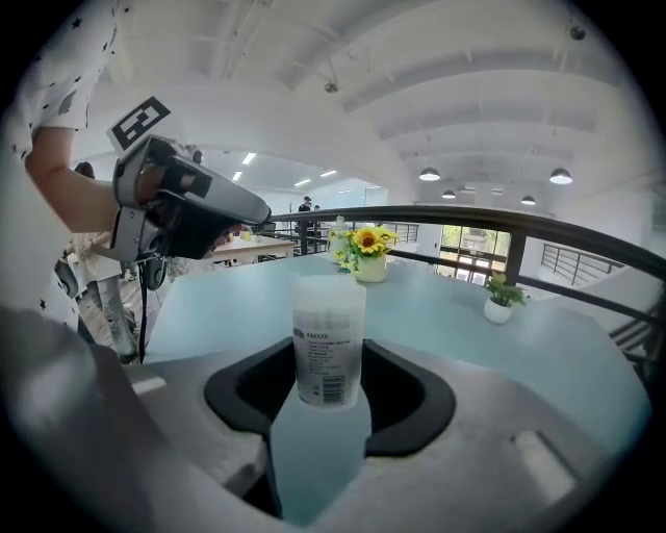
which is deeper the surface at (280,262) or the surface at (272,128)
Answer: surface at (272,128)
Quick sanity check: the surface at (464,289) more than 20 cm out from the camera?
Answer: Yes
closer to camera: the surface at (253,224) or the cotton swab container located at (328,337)?
Answer: cotton swab container located at (328,337)
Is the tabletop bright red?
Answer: No, the tabletop is a pale blue-green.
What's the depth to the surface at (339,163), in cm? Digits only.
Answer: 325.0
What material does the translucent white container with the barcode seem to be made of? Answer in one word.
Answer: Plastic
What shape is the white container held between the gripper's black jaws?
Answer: It is roughly cylindrical.
